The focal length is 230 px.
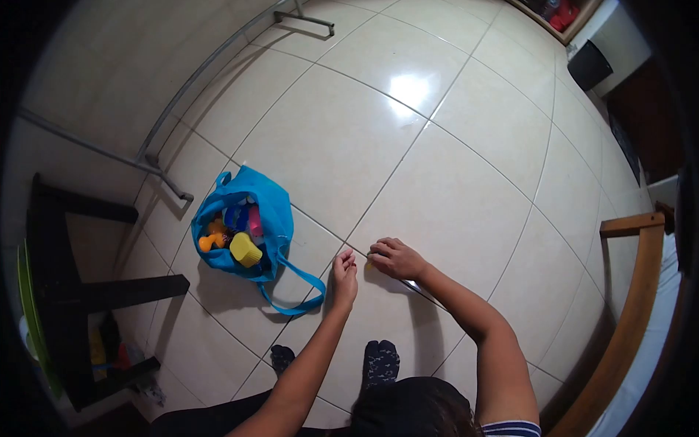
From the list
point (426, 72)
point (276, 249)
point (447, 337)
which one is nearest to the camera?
point (276, 249)

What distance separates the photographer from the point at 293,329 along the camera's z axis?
0.498 metres

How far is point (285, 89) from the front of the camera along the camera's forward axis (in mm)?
587

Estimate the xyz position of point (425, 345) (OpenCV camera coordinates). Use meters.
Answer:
(0.193, 0.321, 0.487)

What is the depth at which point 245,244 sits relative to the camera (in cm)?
41.4

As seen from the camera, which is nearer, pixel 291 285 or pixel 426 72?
pixel 291 285

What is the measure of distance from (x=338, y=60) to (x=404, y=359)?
2.915ft

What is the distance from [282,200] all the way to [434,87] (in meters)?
0.543

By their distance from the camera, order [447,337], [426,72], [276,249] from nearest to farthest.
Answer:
[276,249], [447,337], [426,72]

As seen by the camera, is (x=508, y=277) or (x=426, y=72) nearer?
(x=508, y=277)

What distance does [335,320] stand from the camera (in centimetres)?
38.4

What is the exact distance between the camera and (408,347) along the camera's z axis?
487 millimetres

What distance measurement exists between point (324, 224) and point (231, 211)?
21.9 cm

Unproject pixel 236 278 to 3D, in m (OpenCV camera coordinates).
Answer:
(-0.294, 0.156, 0.522)

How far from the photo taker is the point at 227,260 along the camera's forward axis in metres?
0.423

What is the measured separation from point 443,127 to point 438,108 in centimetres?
6.4

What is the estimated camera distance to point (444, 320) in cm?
49.1

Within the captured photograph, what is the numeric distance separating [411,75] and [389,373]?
2.714 ft

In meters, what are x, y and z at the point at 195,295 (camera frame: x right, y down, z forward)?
(-0.452, 0.224, 0.525)

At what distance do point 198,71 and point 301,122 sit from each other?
35.3 cm

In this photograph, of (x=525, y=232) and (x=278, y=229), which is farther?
(x=525, y=232)

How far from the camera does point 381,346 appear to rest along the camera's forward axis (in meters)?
0.476

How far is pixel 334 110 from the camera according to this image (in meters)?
0.567
